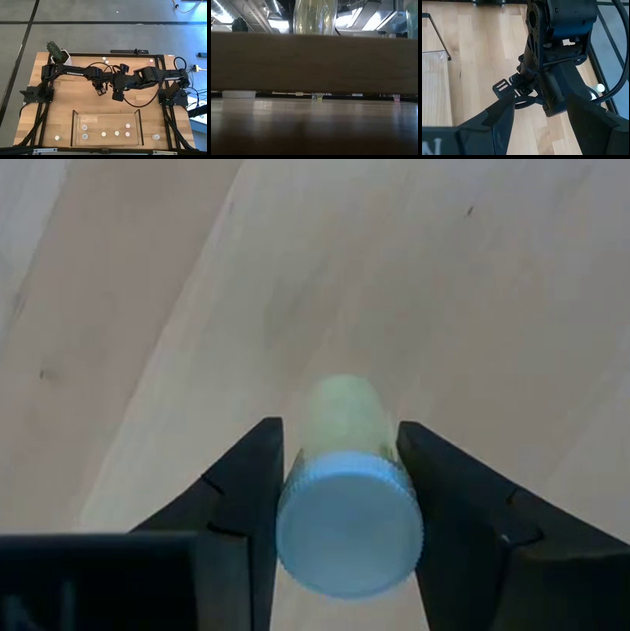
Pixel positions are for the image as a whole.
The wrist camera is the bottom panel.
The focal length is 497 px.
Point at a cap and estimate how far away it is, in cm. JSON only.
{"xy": [346, 529], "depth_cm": 8.2}
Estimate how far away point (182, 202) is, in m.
0.15
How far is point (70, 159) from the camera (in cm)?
15.3
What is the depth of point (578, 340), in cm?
16.0
